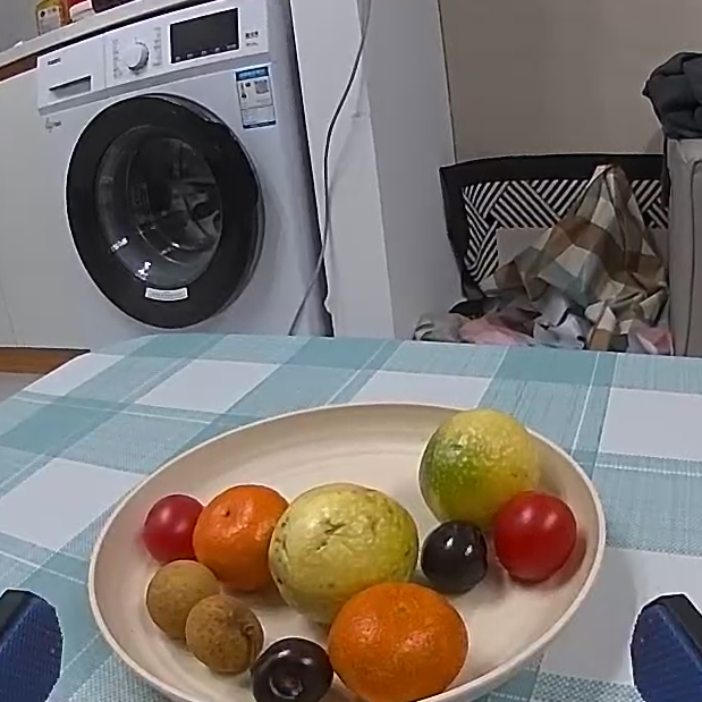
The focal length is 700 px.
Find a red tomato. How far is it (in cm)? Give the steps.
Pixel: (531, 534)
Edge pixels: (498, 559), (570, 511)
Size in pixels = sqrt((570 - 498)^2 + (559 - 511)^2) = 87 px
Physical size ≈ 3.1 cm
Distance from the camera = focal length * physical size / size in pixels = 700 * 3.1 / 87 = 24.9 cm
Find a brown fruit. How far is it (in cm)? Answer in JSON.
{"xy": [178, 585], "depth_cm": 23.5}
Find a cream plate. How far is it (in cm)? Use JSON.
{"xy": [348, 441], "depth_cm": 34.6}
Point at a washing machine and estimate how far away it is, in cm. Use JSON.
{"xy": [178, 186], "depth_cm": 150.5}
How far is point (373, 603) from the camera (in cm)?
19.8
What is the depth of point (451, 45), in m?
1.484
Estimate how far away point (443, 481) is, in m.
0.263
